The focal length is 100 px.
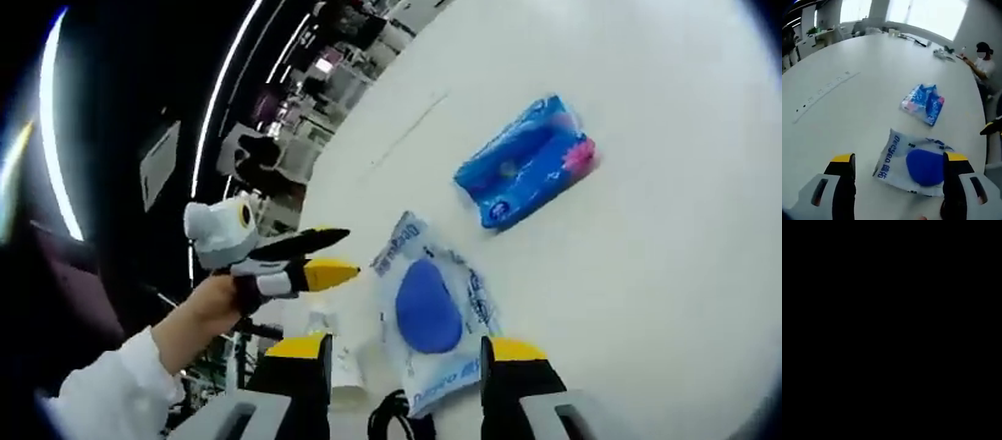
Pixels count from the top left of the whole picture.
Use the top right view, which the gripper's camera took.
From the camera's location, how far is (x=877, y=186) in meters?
0.14

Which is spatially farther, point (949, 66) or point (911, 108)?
point (949, 66)

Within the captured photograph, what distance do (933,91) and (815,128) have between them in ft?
1.18

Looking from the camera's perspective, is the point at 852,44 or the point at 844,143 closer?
the point at 844,143

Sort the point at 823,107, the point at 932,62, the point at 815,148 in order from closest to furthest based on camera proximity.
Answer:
the point at 815,148 < the point at 823,107 < the point at 932,62

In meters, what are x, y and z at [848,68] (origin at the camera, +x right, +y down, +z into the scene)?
(-0.179, -0.170, 0.349)

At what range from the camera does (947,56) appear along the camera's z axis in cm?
76.5

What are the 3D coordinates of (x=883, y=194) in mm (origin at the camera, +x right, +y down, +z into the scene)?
(-18, 156, 130)

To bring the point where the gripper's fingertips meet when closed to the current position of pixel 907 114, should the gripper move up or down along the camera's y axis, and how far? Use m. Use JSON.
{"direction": "up", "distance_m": 0.042}

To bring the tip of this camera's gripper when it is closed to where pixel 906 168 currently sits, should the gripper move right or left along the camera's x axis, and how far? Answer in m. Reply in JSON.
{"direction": "right", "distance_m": 0.025}

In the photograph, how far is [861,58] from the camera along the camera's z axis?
41.8 cm

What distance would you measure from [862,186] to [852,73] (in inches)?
14.01

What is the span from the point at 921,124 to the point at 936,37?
222.4 centimetres

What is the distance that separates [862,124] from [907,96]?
0.16 metres

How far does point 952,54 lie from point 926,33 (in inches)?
41.53

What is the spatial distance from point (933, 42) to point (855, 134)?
170.3 centimetres

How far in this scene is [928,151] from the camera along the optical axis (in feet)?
0.62

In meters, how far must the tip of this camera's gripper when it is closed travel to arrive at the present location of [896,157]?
0.06

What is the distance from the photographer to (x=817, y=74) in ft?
1.02

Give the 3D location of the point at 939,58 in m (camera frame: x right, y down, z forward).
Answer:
(0.379, -0.431, 0.649)

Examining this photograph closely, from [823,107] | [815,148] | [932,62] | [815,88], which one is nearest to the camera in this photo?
[815,148]

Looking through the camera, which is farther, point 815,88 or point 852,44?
point 852,44

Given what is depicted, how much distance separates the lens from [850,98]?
0.26m

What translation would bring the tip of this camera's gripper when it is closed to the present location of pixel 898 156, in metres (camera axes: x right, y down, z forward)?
(0.011, 0.036, 0.053)

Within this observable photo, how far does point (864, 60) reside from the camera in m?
0.41

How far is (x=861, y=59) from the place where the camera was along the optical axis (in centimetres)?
41.2

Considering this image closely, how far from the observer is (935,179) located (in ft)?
0.48
